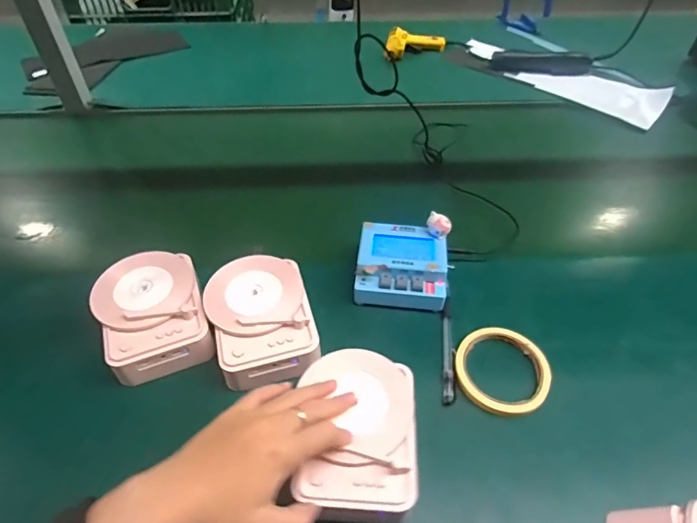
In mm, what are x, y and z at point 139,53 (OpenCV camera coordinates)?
(-467, -464, 1012)

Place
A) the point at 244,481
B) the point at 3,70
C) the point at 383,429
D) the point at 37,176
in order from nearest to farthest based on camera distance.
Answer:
the point at 244,481 → the point at 383,429 → the point at 37,176 → the point at 3,70

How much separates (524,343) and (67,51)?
33.99 inches

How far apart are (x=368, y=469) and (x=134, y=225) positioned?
0.613m

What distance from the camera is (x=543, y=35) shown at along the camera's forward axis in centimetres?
109.0

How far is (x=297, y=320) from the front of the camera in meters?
0.444

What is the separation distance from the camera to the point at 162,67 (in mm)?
982

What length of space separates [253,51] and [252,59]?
0.111ft

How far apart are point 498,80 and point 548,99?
0.105m

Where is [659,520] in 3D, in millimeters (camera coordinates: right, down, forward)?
(189, 157, 276)

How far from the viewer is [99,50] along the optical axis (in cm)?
98.0

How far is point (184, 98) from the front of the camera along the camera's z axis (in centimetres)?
90.6

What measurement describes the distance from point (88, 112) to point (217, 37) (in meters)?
0.397

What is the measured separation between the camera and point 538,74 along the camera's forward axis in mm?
914

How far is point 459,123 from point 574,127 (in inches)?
8.79

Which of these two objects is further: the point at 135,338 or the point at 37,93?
the point at 37,93

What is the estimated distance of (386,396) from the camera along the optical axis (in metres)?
0.404

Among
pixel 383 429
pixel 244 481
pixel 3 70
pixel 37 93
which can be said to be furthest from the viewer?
pixel 3 70

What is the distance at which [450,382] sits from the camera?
0.454 meters

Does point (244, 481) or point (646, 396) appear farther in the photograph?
point (646, 396)

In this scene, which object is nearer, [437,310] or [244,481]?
[244,481]

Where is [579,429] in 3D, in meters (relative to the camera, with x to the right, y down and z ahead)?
(0.238, 0.172, 0.467)

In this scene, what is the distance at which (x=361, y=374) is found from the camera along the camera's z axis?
16.36 inches
